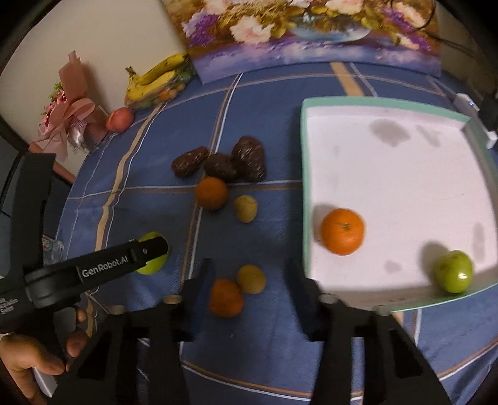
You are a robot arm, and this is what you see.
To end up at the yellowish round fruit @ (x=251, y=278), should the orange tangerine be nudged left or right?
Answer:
left
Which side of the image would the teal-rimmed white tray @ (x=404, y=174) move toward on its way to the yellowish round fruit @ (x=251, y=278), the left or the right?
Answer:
left
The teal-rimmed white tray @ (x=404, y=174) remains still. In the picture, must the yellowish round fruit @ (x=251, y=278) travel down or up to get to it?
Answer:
up
